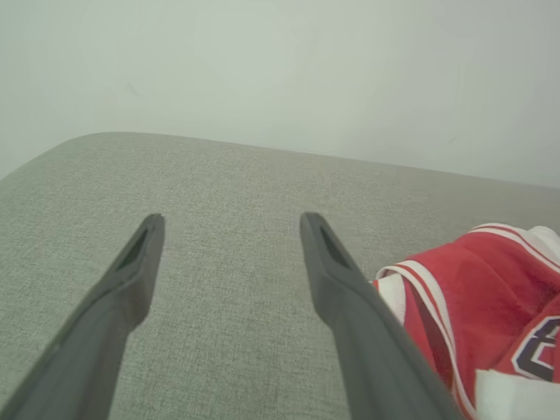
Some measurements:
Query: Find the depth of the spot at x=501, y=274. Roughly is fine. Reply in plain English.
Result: The depth is 234 mm.
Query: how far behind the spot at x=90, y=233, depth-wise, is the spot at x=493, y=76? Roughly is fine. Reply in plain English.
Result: Around 308 mm deeper.
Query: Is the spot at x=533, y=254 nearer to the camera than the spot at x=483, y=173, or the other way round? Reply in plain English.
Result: The spot at x=533, y=254 is nearer.
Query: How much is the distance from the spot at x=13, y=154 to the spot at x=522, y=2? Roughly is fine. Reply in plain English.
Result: Close to 962 mm.
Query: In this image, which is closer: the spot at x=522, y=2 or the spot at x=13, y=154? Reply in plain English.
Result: I'd say the spot at x=522, y=2.
